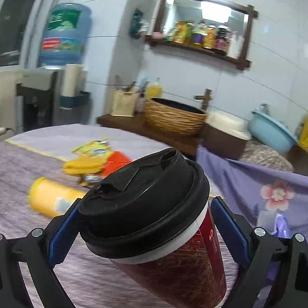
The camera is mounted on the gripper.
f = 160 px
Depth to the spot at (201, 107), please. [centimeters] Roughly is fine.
It's about 104 centimeters away.

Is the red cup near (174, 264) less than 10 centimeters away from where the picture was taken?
yes

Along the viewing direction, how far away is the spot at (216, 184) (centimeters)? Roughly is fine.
72 centimeters from the camera.

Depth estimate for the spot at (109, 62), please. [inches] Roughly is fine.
Approximately 31 inches.

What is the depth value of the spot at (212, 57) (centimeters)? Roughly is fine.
95 centimeters, roughly.

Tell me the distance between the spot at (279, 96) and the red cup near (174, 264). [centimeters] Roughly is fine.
It comes to 132 centimeters.

